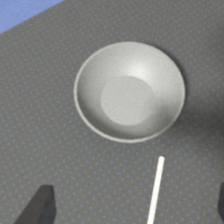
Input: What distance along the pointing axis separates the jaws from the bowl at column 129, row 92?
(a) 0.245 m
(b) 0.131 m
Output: (a)
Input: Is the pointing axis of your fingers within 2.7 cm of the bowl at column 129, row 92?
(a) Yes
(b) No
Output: (a)
